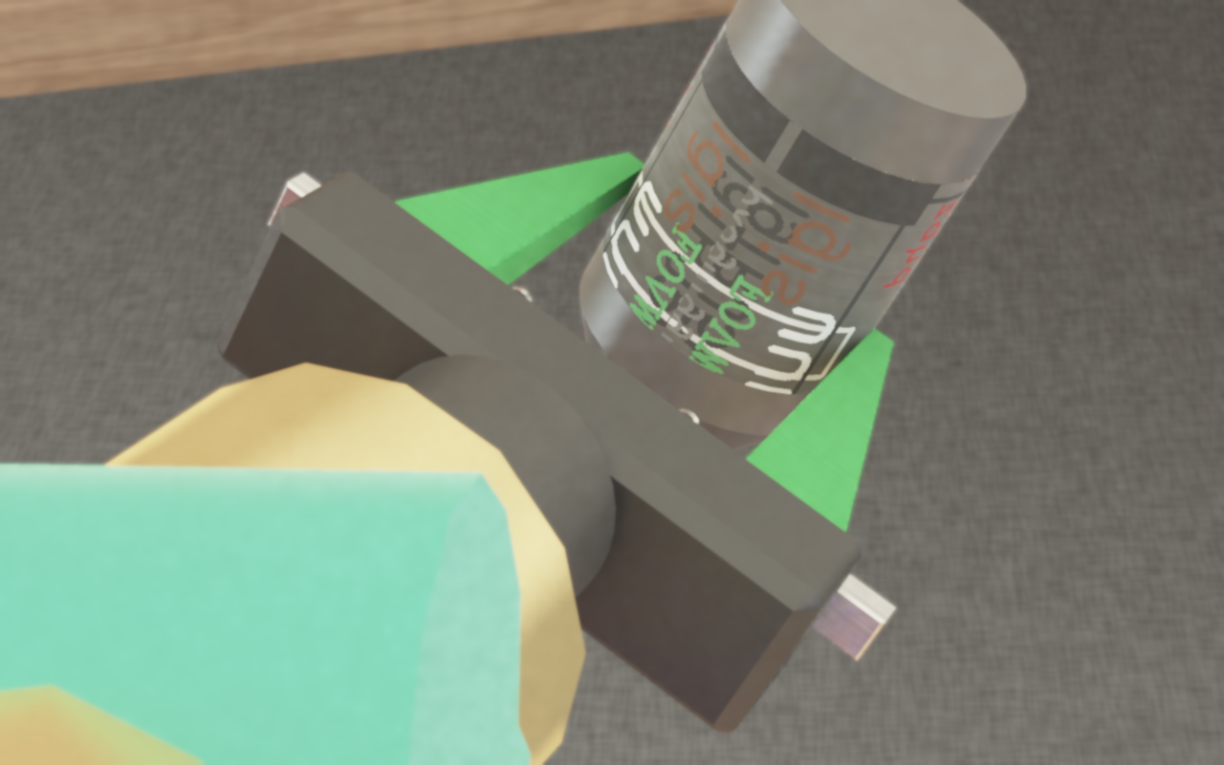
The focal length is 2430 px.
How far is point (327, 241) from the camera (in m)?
0.379
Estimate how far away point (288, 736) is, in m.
0.243
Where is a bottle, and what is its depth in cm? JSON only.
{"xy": [794, 199], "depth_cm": 43.0}
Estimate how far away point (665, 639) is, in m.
0.377
